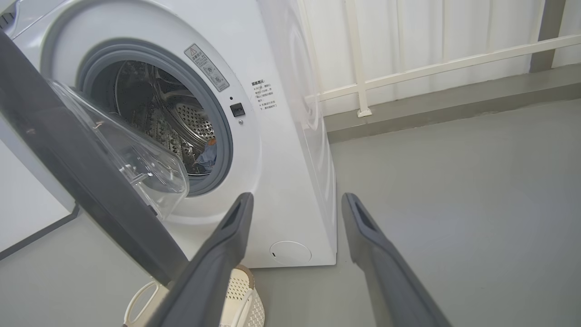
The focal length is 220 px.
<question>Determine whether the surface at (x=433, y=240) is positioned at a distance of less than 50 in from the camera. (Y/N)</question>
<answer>Y.</answer>
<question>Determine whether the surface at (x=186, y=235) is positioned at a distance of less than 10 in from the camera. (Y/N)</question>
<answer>N.</answer>
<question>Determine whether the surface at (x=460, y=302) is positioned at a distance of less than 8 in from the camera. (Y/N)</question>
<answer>N.</answer>
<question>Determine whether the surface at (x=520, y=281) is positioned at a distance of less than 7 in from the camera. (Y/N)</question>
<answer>N.</answer>
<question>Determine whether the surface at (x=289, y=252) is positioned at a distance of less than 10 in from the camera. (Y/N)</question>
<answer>N.</answer>
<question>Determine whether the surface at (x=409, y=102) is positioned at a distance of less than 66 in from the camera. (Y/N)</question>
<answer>Y.</answer>
